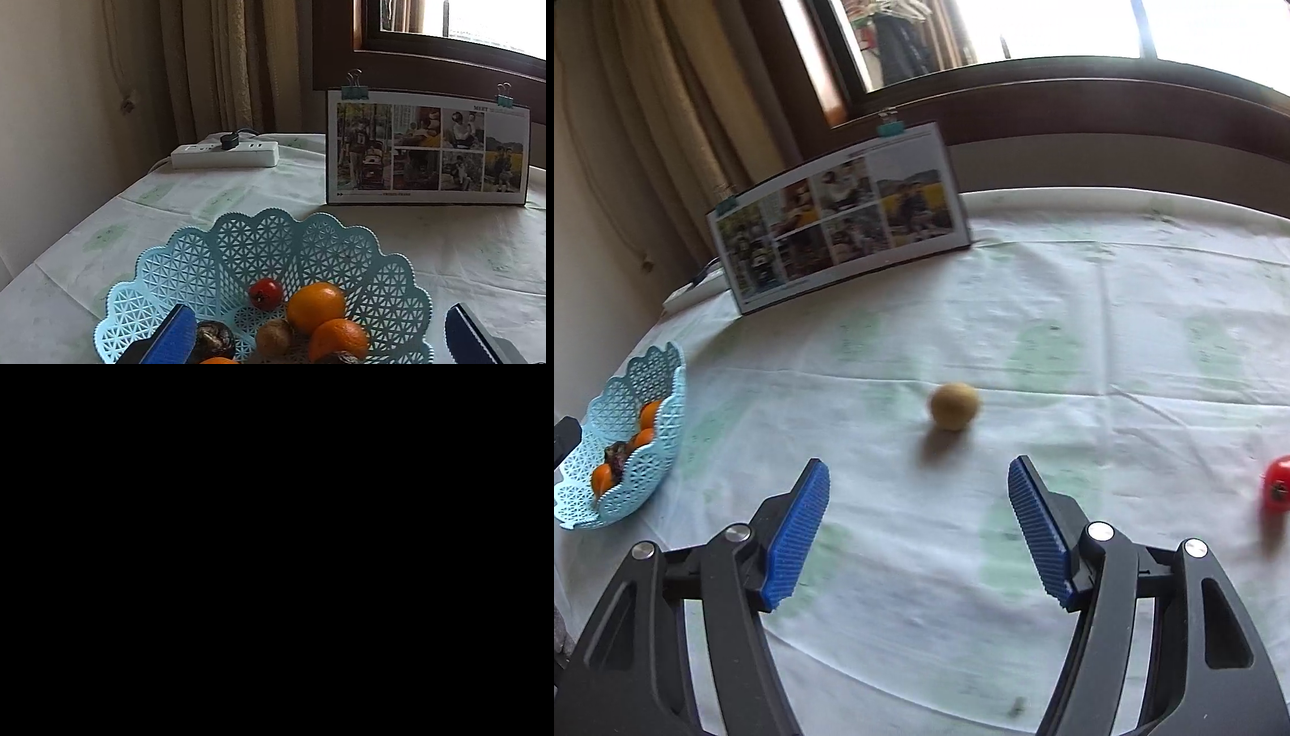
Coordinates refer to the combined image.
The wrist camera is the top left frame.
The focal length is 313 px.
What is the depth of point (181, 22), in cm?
63.5
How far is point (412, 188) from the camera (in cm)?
37.8
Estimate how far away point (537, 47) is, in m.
0.669
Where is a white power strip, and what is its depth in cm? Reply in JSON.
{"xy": [224, 154], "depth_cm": 47.8}
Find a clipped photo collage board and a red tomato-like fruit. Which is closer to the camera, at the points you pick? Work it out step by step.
Clipped photo collage board: pixel (428, 149), depth: about 36.5 cm
Red tomato-like fruit: pixel (265, 292), depth: about 23.0 cm
Comparison: 23.0 < 36.5
Closer to the camera: red tomato-like fruit
